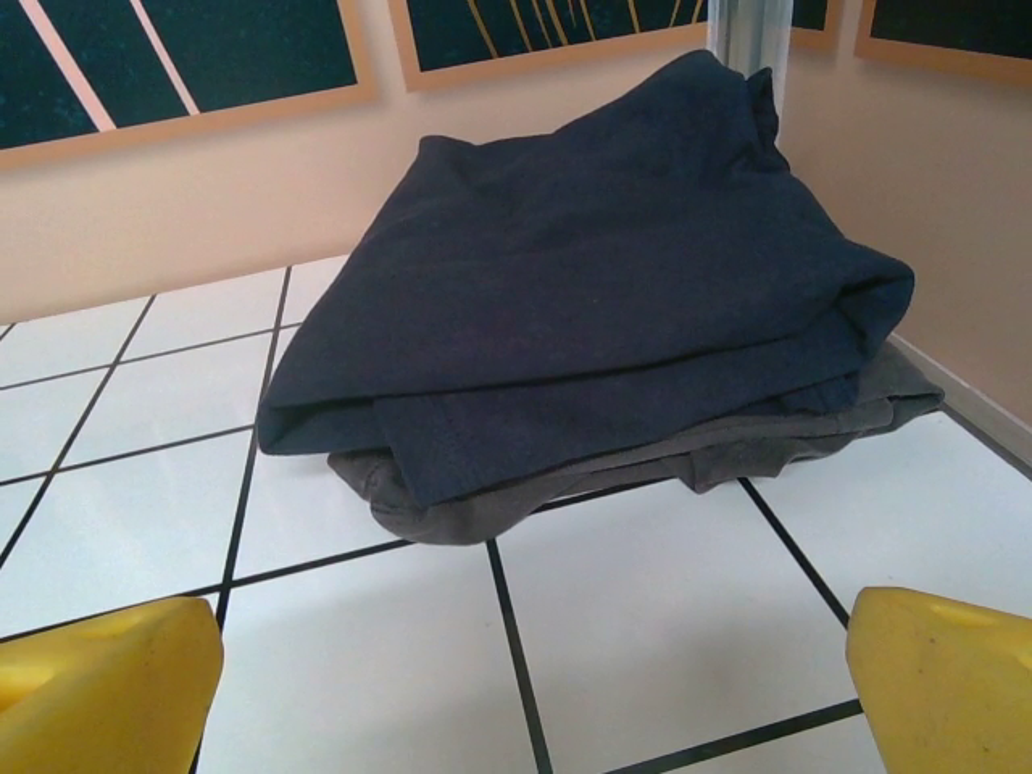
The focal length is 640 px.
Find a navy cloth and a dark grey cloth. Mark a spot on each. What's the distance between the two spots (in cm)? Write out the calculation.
Navy cloth: pixel (607, 282), depth ≈ 25.0 cm
Dark grey cloth: pixel (753, 444), depth ≈ 23.9 cm
Offset in the image plane ≈ 8.2 cm
Depth offset = 25.0 - 23.9 = 1.1 cm
Straight-line distance = sqrt(offset in the image plane^2 + depth offset^2) = sqrt(8.2^2 + 1.1^2) = 8.3 cm
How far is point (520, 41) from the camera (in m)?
0.433
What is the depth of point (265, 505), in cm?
26.9
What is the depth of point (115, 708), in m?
0.071
